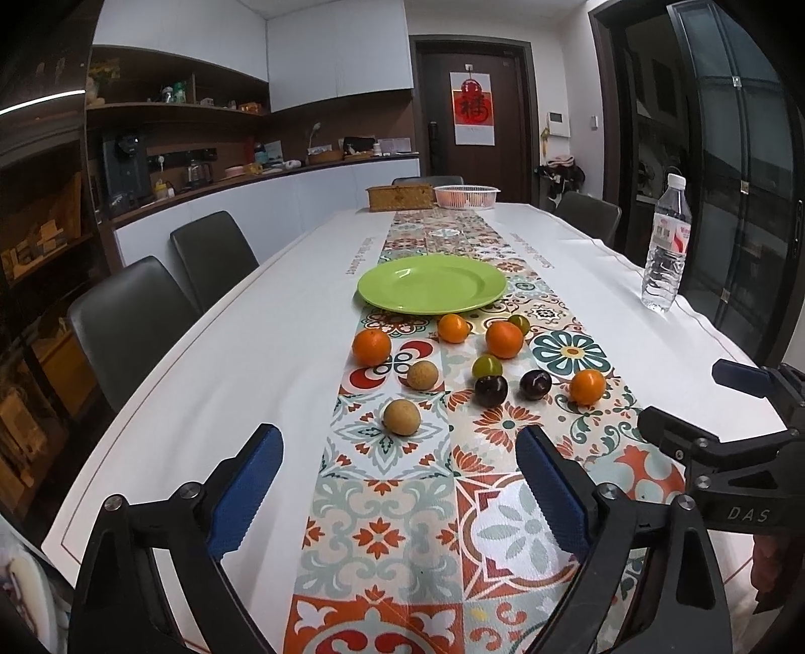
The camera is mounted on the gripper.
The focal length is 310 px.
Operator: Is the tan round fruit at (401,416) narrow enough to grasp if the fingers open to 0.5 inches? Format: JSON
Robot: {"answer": false}
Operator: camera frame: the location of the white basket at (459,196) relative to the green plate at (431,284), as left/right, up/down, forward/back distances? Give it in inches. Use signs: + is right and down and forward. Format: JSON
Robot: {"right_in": 6.9, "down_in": -18.0, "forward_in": 23.3}
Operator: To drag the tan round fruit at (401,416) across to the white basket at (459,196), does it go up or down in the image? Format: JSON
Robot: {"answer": "up"}
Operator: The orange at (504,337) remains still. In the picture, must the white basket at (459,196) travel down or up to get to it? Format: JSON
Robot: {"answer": "down"}
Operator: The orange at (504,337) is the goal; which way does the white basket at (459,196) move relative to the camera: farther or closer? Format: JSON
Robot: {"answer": "closer"}
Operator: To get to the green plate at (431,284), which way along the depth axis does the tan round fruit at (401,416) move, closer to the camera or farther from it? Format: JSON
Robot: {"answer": "farther"}
